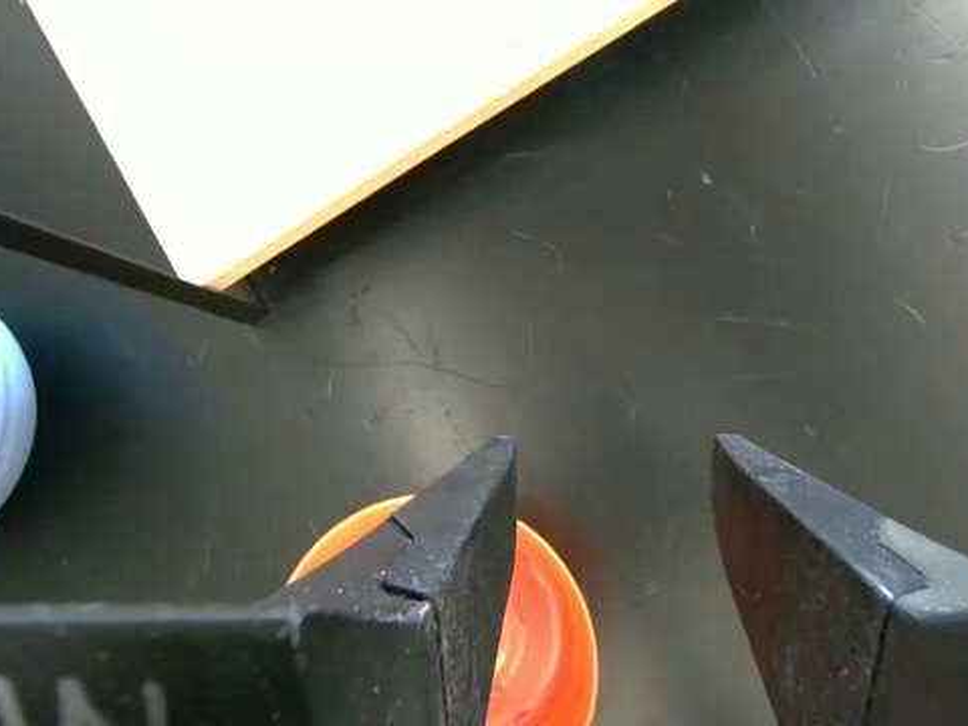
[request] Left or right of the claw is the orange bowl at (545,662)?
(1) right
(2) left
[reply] 2
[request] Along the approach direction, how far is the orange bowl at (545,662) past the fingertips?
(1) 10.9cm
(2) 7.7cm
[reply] 1
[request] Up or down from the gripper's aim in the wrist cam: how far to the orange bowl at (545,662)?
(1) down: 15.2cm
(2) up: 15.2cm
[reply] 1
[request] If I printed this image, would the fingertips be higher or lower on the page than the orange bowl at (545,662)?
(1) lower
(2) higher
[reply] 2
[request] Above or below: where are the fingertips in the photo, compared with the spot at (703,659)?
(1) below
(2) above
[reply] 2
